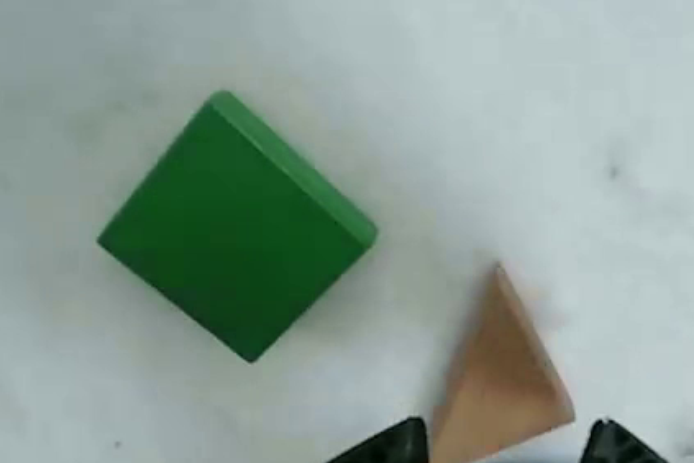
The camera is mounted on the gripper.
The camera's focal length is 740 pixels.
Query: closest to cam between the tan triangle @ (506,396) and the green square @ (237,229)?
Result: Looks like the green square.
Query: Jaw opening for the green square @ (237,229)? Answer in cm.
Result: 3.4 cm or so.
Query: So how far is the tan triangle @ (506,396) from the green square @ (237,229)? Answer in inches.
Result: Around 2.4 in.
